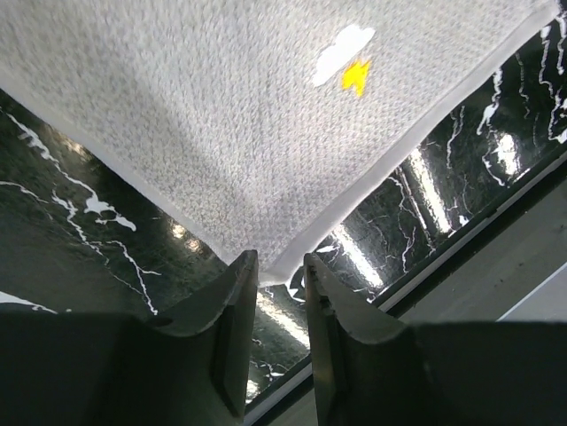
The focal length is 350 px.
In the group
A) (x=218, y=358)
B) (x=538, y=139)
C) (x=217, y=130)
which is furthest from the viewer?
(x=538, y=139)

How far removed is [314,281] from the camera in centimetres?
10.7

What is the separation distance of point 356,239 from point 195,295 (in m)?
0.16

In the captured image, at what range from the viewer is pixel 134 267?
0.19m

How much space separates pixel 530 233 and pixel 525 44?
0.581ft

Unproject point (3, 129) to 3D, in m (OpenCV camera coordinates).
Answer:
(-0.113, -0.035, 0.137)

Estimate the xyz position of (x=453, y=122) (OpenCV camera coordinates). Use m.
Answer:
(0.110, -0.062, 0.225)

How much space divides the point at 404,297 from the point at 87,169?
25.3 centimetres

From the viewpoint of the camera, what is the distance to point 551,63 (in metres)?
0.23

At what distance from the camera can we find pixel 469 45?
19.5 centimetres

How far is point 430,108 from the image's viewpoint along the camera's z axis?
0.20 m

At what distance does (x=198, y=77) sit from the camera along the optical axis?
0.15m

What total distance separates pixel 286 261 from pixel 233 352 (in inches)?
5.01

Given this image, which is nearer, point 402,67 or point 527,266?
point 402,67

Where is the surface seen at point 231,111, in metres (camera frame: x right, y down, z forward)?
(-0.025, -0.049, 0.162)

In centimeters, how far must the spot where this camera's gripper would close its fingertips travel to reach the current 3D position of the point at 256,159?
5.7

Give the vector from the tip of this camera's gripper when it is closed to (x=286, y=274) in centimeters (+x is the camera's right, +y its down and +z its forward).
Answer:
(0.3, 1.7, 6.5)

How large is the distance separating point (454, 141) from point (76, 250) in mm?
237

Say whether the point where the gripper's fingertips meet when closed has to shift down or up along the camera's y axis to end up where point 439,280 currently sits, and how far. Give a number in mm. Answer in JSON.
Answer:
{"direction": "down", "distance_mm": 37}

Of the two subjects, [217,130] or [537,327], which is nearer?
[537,327]

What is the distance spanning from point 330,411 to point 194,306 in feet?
0.13

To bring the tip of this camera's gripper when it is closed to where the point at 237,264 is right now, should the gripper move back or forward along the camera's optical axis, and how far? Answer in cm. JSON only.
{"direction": "back", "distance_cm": 2.6}

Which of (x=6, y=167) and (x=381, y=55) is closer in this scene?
(x=6, y=167)

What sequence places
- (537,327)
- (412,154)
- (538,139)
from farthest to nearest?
(538,139)
(412,154)
(537,327)

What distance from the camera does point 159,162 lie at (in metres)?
0.16

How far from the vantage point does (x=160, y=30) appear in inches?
5.43

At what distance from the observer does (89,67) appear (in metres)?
0.14
